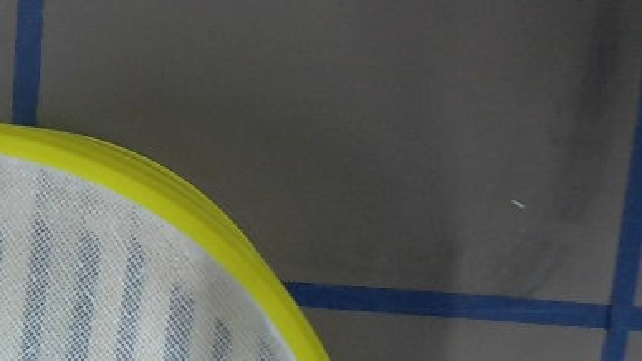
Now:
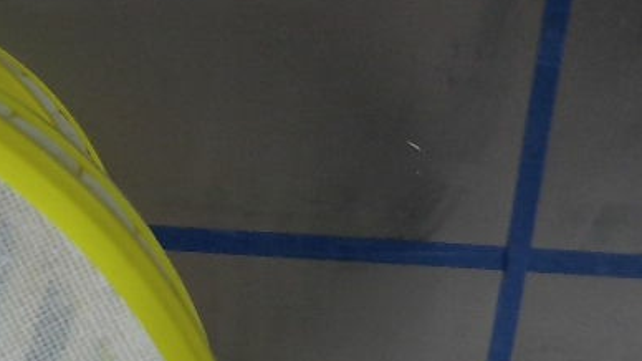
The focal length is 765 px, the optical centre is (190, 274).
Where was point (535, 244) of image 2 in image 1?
[638, 302]
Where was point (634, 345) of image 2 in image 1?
out of view
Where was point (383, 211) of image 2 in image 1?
[487, 268]
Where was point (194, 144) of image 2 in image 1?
[302, 201]
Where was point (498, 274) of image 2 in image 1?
[602, 331]
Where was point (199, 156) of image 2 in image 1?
[307, 213]
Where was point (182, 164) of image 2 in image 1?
[290, 221]
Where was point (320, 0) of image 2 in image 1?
[428, 64]
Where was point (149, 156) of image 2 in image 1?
[258, 212]
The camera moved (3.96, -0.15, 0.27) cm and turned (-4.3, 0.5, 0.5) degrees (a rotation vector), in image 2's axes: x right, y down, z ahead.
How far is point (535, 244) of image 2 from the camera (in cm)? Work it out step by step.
Same point in image 1: (638, 302)
Lens distortion: small
Without the rotation = (638, 302) rotated by (4.3, -0.5, -0.5) degrees = (629, 241)
Parallax in x = 629 - 535 = 94 px
Pixels from centre = 629 - 190 = 439 px
Depth = (focal length * move right - pixels from centre * move ahead) / parallax = (765 * 3.96 - 439 * 0.27) / 94 = (3029.4 - 118.53) / 94 = 2910.87 / 94 = 31.0 cm
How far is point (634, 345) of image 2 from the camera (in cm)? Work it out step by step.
Same point in image 1: out of view, so can't triangulate
Depth by eye: about 31.9 cm
